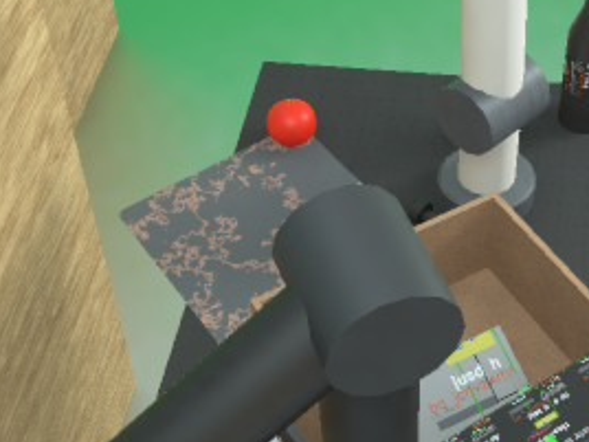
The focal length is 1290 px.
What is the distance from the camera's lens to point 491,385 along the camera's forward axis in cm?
131.5

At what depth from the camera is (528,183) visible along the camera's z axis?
1.56m

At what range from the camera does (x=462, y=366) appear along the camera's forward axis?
131.4 cm

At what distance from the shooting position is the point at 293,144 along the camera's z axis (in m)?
1.65

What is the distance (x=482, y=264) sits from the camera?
4.943 feet

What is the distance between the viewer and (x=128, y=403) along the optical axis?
2.45 m

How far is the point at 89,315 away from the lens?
2.16 meters

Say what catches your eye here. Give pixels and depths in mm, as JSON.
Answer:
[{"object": "box", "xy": [541, 429], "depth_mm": 1178}]
